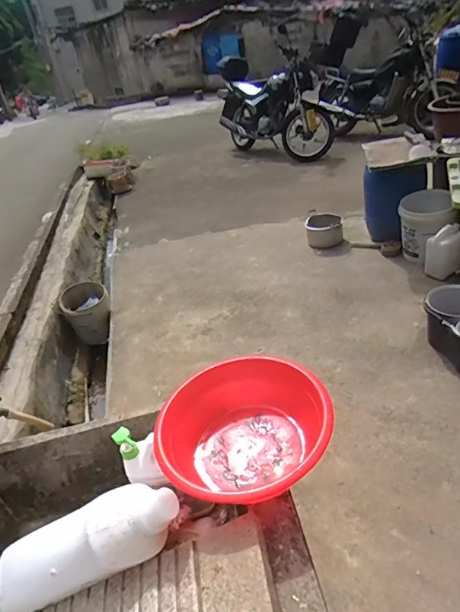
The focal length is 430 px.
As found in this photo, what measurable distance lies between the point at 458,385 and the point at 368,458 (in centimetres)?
47.4

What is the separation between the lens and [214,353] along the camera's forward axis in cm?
203.9

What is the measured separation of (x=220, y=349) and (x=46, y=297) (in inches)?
44.13

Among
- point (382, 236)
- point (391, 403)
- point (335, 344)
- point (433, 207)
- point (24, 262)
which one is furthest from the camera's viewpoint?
point (24, 262)

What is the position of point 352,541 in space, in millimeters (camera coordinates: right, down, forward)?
(359, 693, 1248)

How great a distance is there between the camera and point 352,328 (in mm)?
1974

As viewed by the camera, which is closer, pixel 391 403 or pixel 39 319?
pixel 391 403

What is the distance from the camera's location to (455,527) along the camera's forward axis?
123.6 cm

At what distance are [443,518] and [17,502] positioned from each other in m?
1.16

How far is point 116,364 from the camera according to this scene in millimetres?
2083

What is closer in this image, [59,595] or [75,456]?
[59,595]

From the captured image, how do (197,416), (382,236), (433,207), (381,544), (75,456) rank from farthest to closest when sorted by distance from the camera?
(382,236), (433,207), (381,544), (75,456), (197,416)

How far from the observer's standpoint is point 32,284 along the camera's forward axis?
2473 mm

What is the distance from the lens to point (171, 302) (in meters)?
2.51

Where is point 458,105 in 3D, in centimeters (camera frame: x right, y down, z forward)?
(127.7, -112.5, 238.1)

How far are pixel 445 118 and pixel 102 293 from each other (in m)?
2.21

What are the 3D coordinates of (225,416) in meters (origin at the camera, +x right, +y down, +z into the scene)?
(-0.010, 0.217, 0.835)

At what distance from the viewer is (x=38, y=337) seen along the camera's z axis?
2.18m

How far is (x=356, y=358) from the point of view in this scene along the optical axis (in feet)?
5.99

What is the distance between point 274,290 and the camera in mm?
2318

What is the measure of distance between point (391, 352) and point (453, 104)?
5.061 feet

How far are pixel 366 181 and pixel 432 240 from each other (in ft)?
1.50

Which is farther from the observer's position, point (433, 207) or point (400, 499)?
point (433, 207)
